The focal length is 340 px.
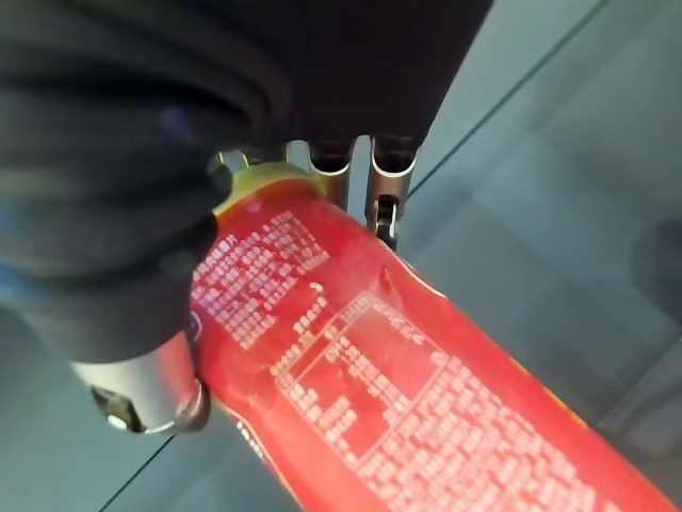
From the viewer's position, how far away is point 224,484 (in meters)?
0.29

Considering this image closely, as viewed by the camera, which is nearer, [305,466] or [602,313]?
[305,466]

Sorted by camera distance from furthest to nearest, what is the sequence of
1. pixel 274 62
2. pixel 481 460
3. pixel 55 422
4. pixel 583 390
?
pixel 55 422, pixel 583 390, pixel 481 460, pixel 274 62

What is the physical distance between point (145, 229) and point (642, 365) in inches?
12.32

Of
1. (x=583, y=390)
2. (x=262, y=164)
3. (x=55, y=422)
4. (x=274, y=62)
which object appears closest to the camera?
(x=274, y=62)

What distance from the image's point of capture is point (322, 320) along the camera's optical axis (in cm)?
9.2

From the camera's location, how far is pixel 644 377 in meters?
0.23

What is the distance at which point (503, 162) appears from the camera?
268 millimetres

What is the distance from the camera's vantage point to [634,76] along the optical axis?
0.25m

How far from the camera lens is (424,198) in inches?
10.98

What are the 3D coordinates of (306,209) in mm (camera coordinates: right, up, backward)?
(-6, 20, -107)

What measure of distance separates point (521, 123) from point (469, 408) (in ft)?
0.88

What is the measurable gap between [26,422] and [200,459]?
20.1 centimetres

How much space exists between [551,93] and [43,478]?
578 mm

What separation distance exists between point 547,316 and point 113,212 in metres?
0.28

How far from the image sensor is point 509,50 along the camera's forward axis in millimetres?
278

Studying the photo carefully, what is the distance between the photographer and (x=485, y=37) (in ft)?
0.93

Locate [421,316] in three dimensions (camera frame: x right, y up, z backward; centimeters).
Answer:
(2.7, -1.2, -9.4)

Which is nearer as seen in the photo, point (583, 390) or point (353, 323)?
point (353, 323)

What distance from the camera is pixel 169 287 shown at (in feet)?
0.20

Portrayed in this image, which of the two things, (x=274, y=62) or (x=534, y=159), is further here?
(x=534, y=159)

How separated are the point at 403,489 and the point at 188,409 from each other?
0.06 meters

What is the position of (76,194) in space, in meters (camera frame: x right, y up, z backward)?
(-0.032, 0.010, -0.044)
